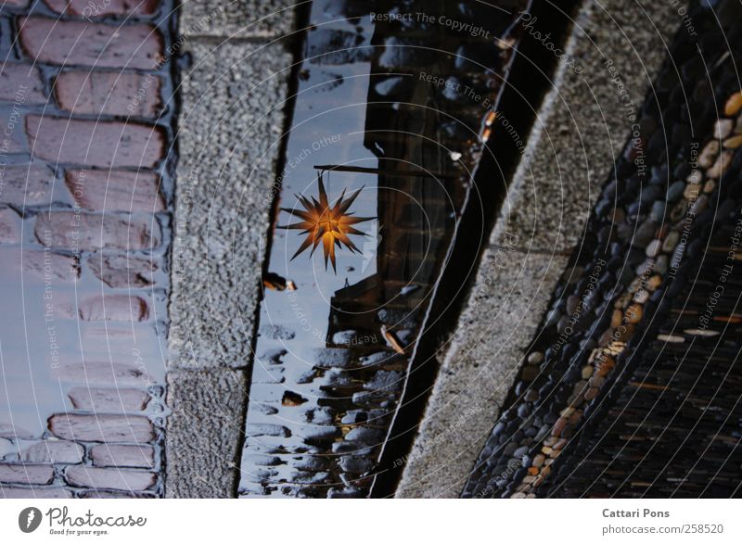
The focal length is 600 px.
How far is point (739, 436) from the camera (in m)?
1.904
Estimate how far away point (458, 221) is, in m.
1.677
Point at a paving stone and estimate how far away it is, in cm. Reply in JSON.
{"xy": [229, 192], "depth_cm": 156.1}
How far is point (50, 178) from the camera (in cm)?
152.6
